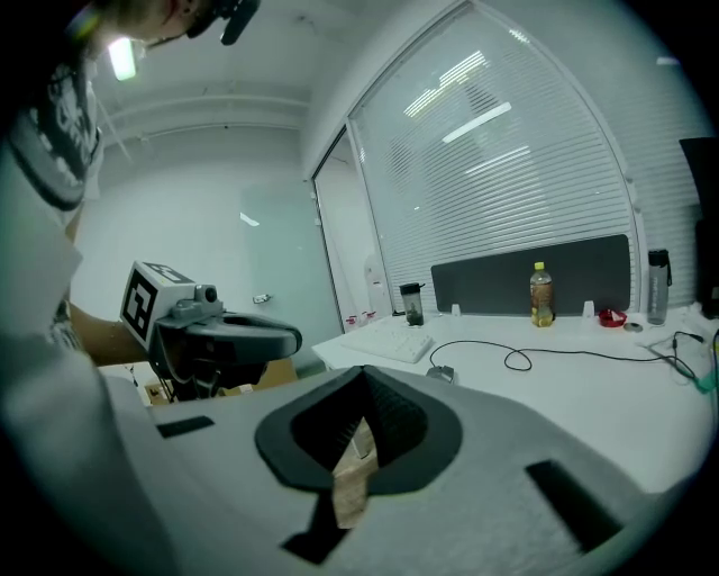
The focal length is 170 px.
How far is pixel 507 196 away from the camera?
0.490m

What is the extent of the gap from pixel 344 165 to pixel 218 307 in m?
3.046

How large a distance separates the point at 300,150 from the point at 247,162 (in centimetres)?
72.4

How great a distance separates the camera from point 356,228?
2500mm

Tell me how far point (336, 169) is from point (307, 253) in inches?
63.51

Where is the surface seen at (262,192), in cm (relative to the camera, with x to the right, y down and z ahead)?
(-113.0, -102.7, 165.1)

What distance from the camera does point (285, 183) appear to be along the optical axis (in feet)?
5.826

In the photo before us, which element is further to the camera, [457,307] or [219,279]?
[219,279]

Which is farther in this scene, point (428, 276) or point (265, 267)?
point (265, 267)

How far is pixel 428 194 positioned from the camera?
772 mm

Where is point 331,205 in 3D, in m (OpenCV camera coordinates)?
(-0.422, -1.124, 2.325)

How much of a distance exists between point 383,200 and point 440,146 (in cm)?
46.9

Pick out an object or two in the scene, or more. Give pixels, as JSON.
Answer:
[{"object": "mouse", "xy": [440, 372]}]

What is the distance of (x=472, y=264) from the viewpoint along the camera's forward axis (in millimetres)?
639

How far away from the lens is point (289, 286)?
5.677 ft

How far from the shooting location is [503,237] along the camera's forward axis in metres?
0.540

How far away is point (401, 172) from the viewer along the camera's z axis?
2.853ft

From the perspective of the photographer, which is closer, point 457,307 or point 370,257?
point 457,307
